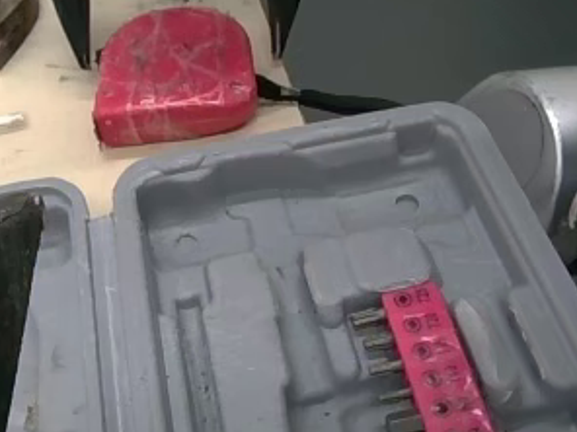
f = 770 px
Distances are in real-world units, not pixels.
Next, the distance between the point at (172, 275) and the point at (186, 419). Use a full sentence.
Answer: Measured in 3D, the distance from the point at (172, 275) to the point at (186, 419) is 0.046 m.
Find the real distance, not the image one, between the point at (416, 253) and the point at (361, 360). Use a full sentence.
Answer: The point at (416, 253) and the point at (361, 360) are 0.034 m apart.
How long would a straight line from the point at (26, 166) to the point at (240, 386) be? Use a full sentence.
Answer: The real-world distance between the point at (26, 166) and the point at (240, 386) is approximately 0.123 m.
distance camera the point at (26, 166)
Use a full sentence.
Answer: The point at (26, 166) appears at a camera distance of 0.268 m.
